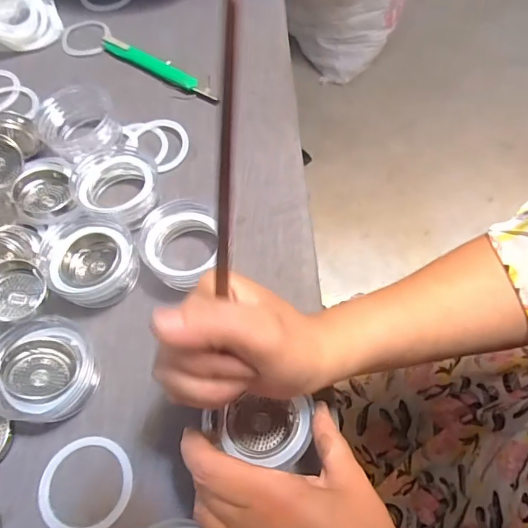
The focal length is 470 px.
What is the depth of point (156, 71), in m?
0.465
